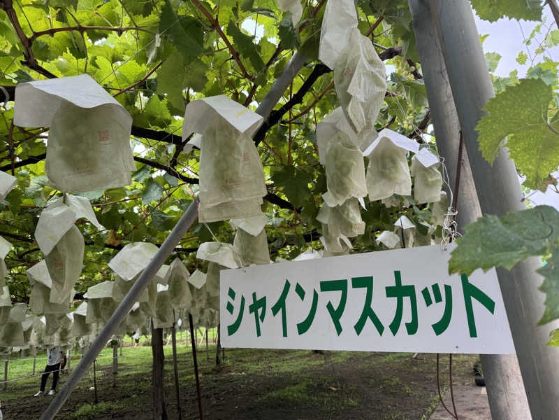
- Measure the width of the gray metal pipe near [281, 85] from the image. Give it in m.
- 0.06 m.
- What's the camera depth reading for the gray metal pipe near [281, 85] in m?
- 2.27 m.
